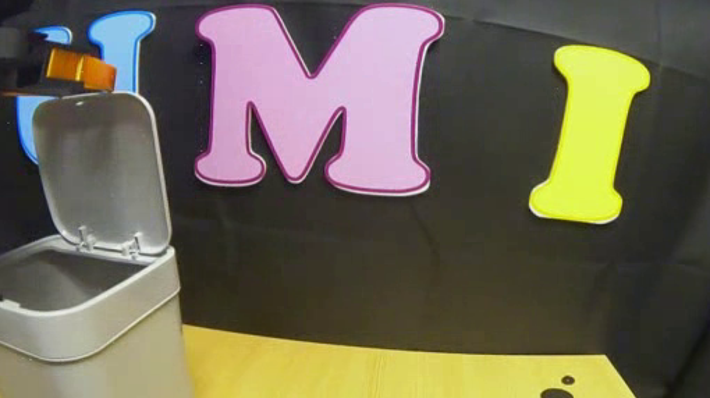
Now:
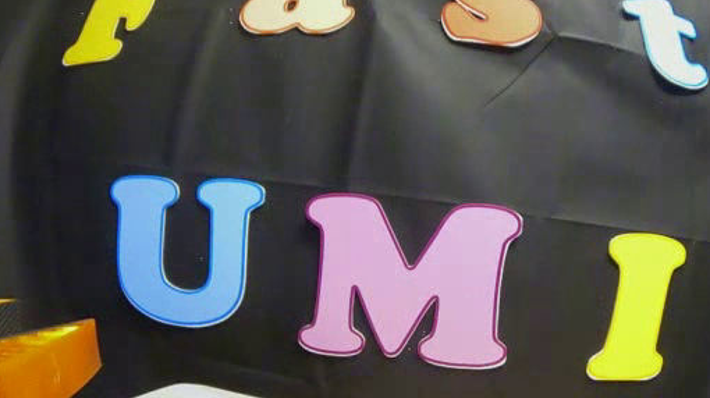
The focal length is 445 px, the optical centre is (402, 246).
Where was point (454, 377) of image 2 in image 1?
[370, 206]
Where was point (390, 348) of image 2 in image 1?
[294, 173]
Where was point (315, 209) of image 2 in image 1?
[206, 25]
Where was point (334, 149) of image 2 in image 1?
out of view
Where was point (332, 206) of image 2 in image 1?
[224, 20]
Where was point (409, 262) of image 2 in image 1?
[311, 70]
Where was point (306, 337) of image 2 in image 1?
[202, 167]
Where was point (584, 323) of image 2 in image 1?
[523, 145]
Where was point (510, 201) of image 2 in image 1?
[430, 1]
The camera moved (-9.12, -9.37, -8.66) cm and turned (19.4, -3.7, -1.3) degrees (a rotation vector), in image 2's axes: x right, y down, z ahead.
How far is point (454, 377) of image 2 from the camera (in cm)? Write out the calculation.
Match in image 1: (370, 206)
Lens distortion: too large to triangulate
Depth: about 68.4 cm
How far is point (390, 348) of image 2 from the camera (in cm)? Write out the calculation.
Match in image 1: (294, 173)
Lens distortion: too large to triangulate
Depth: about 68.1 cm
